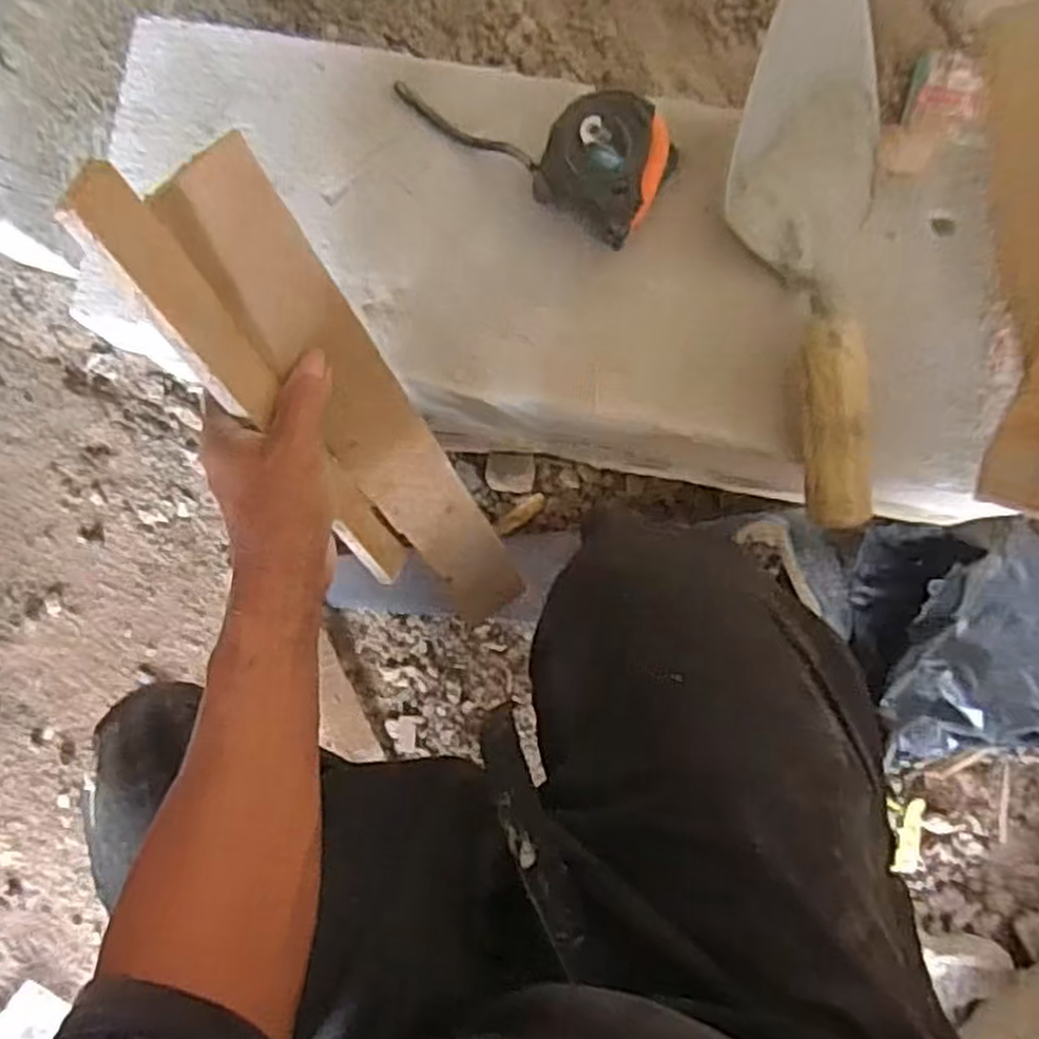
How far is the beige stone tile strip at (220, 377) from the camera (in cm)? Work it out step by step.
Opposite edges: (75, 177), (399, 564)
True size ≈ 25.1 cm
Apparent size = √((399 − 75)² + (564 − 177)²) = 505 px
Focal length ≈ 830 px
Distance from the camera = focal length × true size / apparent size = 830 × 25.1 / 505 = 41.3 cm
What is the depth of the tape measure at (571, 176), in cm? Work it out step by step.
Opposite edges: (395, 82), (630, 235)
True size ≈ 16.1 cm
Apparent size = √((630 − 395)² + (235 − 82)²) = 280 px
Distance from the camera = focal length × true size / apparent size = 830 × 16.1 / 280 = 47.7 cm
